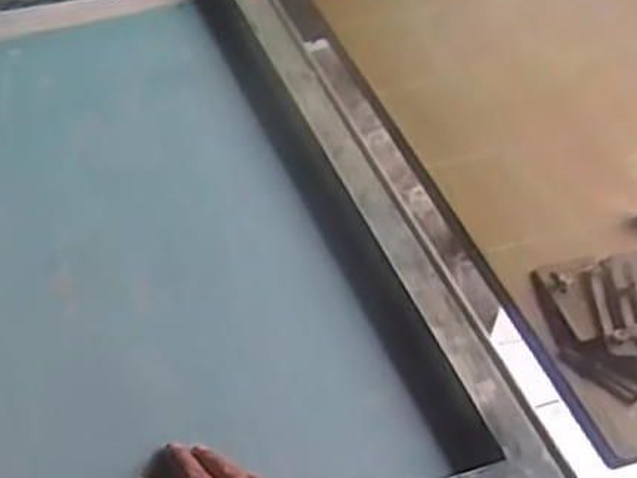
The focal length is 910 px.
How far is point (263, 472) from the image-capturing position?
0.618m

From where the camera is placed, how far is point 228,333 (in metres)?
0.690

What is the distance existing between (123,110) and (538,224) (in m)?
0.370

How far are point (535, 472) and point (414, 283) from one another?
170 mm

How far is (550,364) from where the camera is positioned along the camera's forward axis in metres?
0.752

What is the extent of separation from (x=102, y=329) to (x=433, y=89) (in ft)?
1.382

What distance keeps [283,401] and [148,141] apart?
27.1 centimetres

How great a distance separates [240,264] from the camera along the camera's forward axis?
72.7 cm

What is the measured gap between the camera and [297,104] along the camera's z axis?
0.836m

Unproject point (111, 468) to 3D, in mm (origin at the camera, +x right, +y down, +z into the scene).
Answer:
(-141, 157, 602)

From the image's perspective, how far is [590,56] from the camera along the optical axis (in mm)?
1004

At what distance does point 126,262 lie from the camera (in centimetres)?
70.9

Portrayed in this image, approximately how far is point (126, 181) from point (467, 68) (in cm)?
38.3

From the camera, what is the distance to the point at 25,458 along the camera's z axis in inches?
23.48

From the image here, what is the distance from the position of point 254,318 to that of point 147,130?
21.1 cm

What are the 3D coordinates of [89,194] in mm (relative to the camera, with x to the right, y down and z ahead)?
(-190, -38, 744)

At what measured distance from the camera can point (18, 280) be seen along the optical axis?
684 mm

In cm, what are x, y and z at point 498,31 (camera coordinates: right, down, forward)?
(17.6, -20.7, 101.5)
